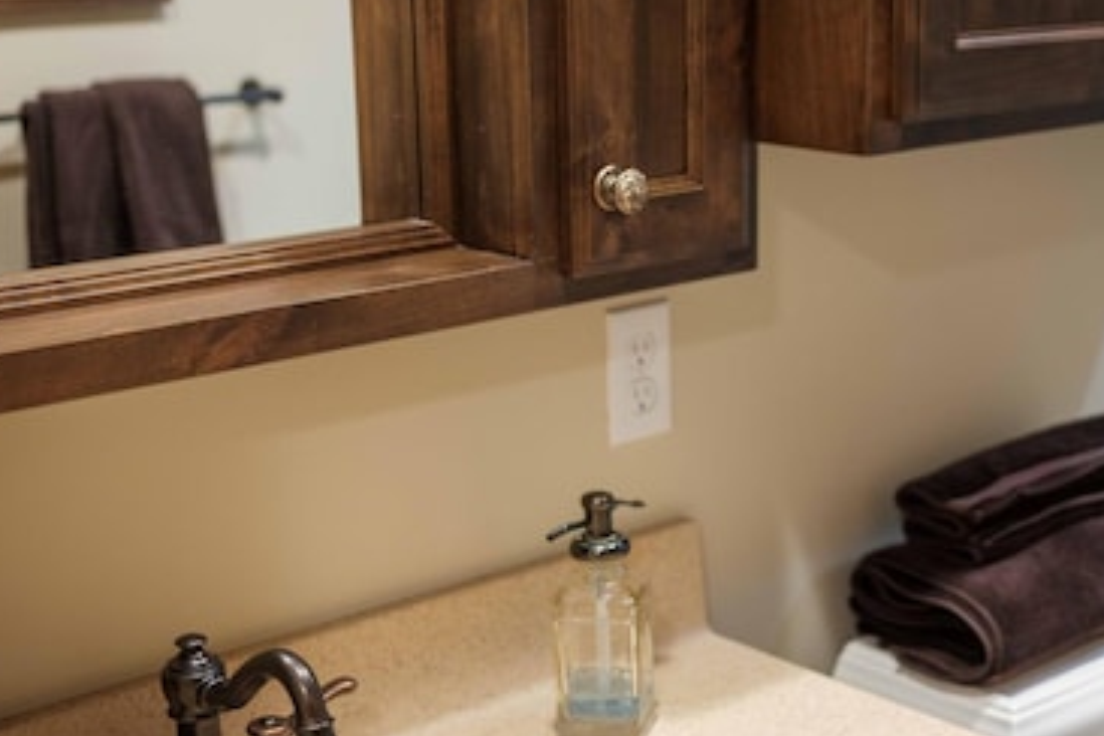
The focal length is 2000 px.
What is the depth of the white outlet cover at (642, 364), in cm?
171.8
